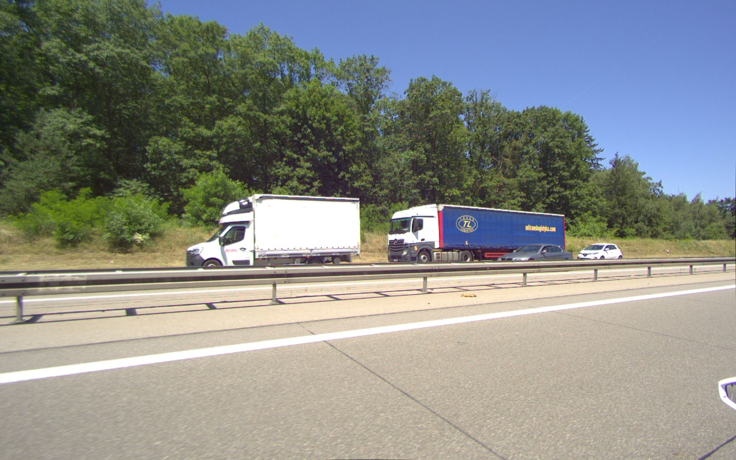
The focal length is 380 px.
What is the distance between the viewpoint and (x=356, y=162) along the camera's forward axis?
4613 centimetres

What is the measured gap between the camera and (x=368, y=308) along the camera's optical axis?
23.9ft

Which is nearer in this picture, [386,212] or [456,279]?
[456,279]

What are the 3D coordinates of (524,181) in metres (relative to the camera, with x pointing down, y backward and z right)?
(-7.95, -60.80, 24.84)

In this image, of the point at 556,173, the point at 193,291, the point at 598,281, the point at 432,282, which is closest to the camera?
the point at 193,291

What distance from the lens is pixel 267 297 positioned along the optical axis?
8.14m

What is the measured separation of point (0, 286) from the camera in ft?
18.0

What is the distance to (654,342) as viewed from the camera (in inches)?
209

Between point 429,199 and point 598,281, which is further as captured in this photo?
point 429,199

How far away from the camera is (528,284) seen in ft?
36.9

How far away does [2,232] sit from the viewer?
21.7 metres

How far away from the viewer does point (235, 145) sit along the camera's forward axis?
39.6 metres

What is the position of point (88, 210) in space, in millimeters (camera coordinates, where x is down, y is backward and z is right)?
(-1366, -23915, -17897)

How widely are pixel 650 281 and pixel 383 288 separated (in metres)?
9.46

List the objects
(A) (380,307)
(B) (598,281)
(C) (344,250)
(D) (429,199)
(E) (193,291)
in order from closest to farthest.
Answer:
(A) (380,307) < (E) (193,291) < (B) (598,281) < (C) (344,250) < (D) (429,199)

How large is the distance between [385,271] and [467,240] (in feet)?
61.0

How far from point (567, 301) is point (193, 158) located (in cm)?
3797

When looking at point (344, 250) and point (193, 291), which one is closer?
point (193, 291)

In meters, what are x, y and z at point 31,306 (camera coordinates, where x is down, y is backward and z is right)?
(1.29, -6.84, -6.14)

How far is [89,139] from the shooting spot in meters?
34.3

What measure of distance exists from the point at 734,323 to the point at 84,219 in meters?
29.9

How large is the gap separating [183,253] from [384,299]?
21.2m

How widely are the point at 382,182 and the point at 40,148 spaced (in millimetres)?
39281
